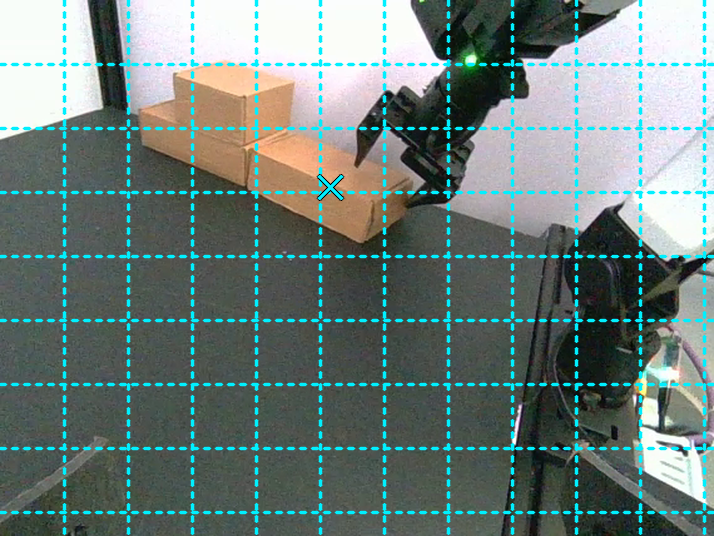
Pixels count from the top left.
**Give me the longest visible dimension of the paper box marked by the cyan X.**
I make the paper box marked by the cyan X about 205 mm.

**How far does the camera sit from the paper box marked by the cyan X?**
559 mm from the camera.

